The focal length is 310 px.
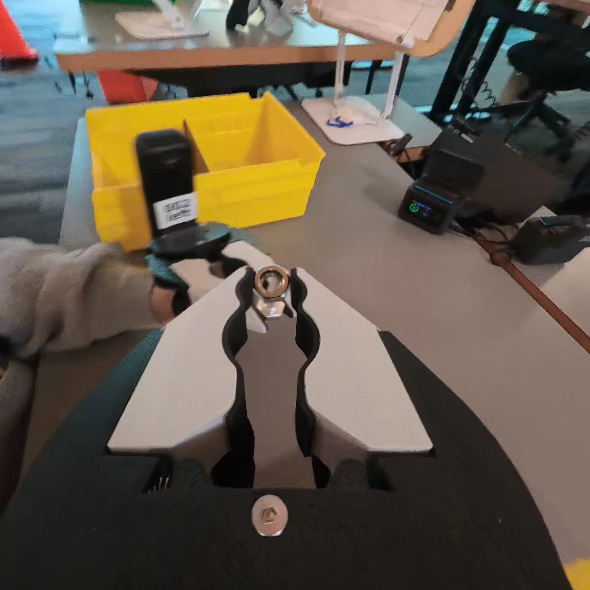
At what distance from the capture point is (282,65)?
725 millimetres

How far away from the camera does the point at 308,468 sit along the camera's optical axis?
272mm

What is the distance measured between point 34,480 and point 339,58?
83.6 cm

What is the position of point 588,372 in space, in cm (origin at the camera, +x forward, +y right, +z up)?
(36.4, 31.6, -8.4)

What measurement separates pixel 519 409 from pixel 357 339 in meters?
0.33

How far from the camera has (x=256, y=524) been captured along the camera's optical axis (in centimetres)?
4.9

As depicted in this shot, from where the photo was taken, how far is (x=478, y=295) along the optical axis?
42.1cm

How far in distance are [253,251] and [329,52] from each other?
699 millimetres

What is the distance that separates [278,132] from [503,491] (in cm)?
53.9

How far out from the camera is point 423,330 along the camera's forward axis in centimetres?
37.7

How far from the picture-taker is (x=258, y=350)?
13.27 inches

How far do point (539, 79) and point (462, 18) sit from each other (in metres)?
2.07

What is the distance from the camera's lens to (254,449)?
10.86 inches

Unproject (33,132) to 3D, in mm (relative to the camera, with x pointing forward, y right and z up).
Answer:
(1844, -1632, 1008)

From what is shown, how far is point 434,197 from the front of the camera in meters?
0.46

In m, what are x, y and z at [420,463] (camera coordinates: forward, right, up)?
(0.063, 0.024, -0.033)

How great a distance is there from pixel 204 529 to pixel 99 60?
806mm

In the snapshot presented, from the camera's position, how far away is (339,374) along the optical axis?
8.1cm
